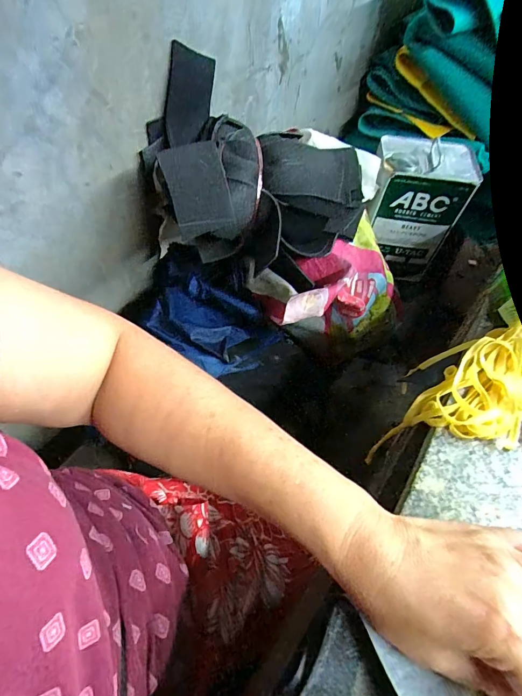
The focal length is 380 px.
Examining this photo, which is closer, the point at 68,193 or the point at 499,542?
the point at 499,542

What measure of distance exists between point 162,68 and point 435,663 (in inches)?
23.21

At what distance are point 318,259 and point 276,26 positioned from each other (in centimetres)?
35.2

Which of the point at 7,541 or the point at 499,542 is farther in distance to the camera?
the point at 499,542

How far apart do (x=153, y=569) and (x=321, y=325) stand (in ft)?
1.228

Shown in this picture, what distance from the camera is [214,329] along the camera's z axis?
482mm

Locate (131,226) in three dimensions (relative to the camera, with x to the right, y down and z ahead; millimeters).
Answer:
(-191, -178, 556)

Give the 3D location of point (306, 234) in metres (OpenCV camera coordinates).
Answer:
(0.062, -0.156, 0.520)

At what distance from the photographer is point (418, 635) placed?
7.44 inches

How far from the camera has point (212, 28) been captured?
1.573ft

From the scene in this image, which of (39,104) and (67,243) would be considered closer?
(39,104)

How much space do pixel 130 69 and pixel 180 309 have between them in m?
0.277

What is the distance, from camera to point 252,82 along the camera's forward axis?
1.883 ft

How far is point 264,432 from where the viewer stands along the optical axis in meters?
0.247

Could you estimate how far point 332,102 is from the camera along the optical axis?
0.794m

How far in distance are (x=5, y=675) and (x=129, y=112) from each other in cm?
50.8

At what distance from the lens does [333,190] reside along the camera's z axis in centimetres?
49.8

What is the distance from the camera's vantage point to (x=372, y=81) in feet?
2.622

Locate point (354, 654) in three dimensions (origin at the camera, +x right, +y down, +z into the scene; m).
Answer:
(0.052, 0.171, 0.212)

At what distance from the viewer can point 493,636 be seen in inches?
6.86

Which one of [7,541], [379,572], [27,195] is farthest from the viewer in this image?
[27,195]

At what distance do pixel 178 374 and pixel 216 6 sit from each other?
48.5cm

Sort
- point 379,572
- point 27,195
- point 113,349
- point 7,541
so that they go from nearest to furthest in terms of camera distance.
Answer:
point 7,541 → point 379,572 → point 113,349 → point 27,195
